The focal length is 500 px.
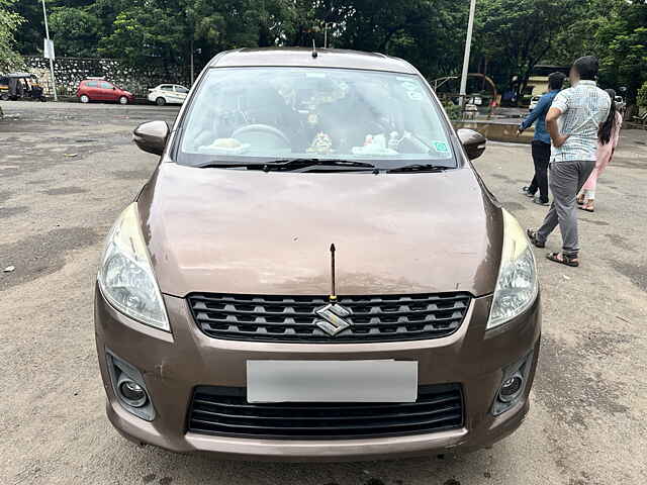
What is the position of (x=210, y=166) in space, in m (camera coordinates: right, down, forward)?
(-0.55, -0.37, 2.47)

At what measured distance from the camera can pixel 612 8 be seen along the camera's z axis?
29453mm

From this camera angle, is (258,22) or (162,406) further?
(258,22)

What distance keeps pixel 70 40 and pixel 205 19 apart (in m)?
13.8

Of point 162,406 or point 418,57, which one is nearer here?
point 162,406

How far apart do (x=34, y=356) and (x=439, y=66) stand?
42.6 m

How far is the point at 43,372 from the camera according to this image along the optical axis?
108 inches

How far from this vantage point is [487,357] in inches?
69.7

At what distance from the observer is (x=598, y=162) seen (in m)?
7.03

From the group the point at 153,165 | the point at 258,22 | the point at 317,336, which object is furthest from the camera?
the point at 258,22

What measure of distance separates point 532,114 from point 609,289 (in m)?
3.54

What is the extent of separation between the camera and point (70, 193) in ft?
22.1

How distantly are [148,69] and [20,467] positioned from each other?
3475 cm

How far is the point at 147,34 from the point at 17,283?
28232 millimetres

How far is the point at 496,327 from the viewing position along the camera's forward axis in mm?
1804

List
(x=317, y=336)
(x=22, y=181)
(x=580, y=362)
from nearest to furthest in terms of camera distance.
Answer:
(x=317, y=336)
(x=580, y=362)
(x=22, y=181)

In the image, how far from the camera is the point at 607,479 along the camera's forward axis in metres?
2.14

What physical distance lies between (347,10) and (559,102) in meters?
32.2

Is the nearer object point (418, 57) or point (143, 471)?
point (143, 471)

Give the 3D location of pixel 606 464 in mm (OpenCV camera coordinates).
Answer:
(1252, 983, 2230)

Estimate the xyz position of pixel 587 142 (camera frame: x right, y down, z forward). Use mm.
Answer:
(2397, -903, 4566)

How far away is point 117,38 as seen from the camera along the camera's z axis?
30266 millimetres

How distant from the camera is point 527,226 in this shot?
594 centimetres
